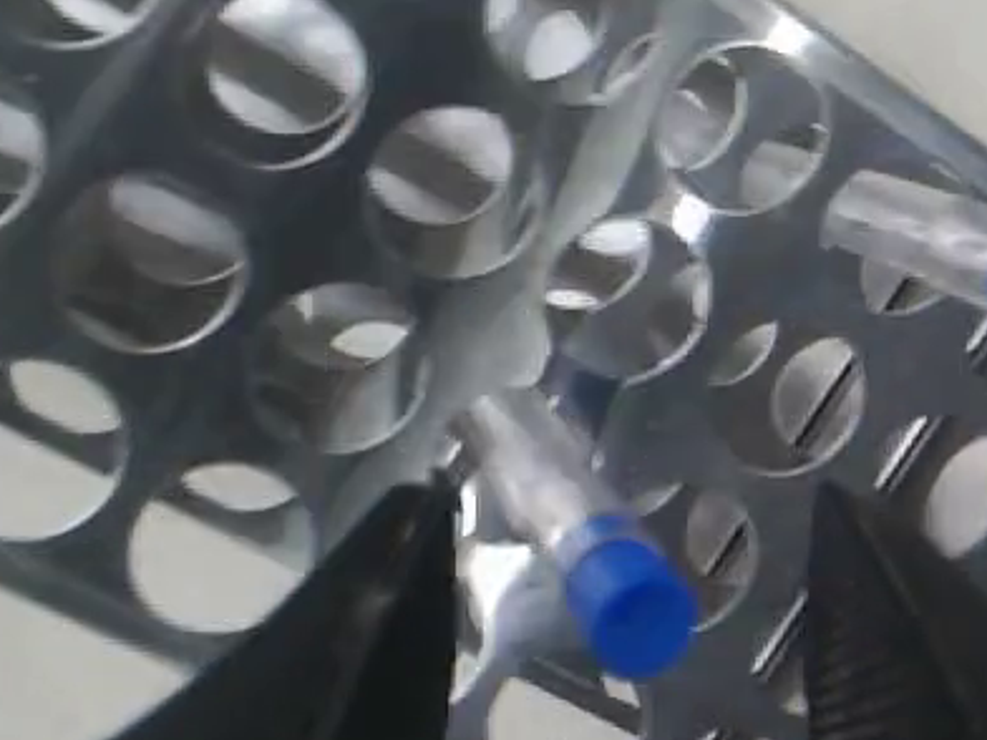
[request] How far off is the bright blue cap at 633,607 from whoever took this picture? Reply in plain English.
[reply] The camera is 5.1 inches from the bright blue cap at 633,607.
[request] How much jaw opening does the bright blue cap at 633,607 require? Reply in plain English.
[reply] Somewhere near 0.6 inches.
